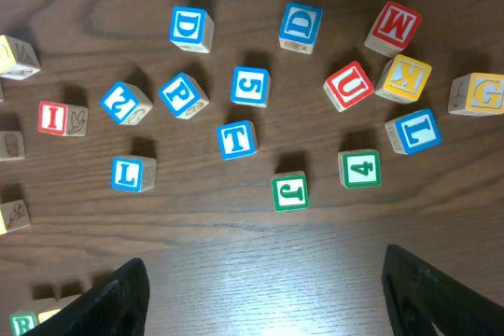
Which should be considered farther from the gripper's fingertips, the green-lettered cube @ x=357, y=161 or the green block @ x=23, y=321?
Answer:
The green block.
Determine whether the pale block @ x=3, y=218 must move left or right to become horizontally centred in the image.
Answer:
Right.
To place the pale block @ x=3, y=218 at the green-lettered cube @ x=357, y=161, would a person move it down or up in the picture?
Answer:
Up.
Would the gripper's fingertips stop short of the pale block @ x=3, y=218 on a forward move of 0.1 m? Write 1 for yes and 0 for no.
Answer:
1
